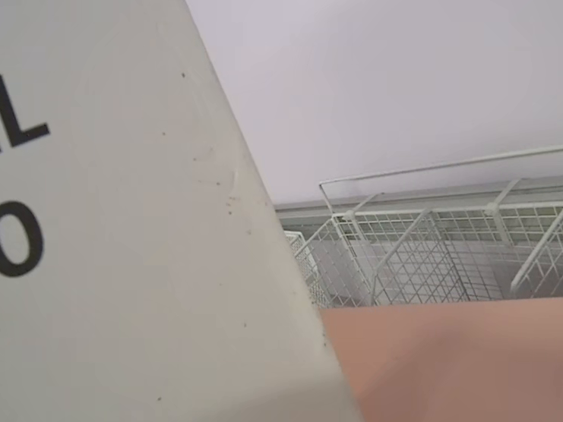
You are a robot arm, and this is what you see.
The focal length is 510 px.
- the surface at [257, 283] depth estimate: 14.9 cm
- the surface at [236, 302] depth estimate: 14.5 cm
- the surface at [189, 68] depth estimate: 14.5 cm
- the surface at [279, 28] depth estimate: 47.6 cm
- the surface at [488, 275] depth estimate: 39.1 cm
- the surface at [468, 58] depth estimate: 35.4 cm
